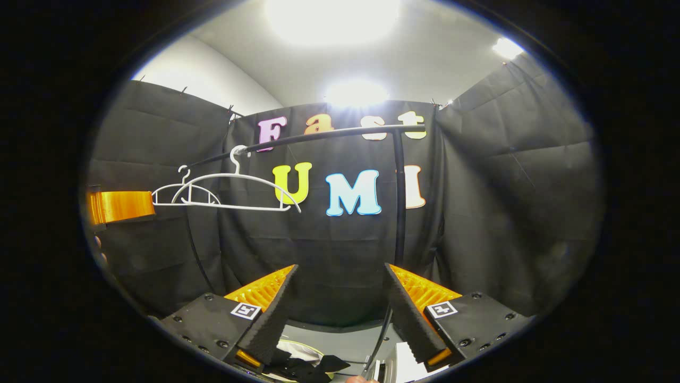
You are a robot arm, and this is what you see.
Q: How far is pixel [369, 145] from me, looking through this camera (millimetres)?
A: roughly 1076 mm
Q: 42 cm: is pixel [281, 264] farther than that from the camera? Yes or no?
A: yes
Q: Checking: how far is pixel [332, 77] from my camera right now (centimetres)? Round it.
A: roughly 190 cm
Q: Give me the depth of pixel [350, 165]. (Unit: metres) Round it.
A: roughly 1.08 m
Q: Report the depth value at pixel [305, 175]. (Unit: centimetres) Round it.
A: roughly 113 cm
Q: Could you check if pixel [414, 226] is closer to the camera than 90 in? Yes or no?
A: yes
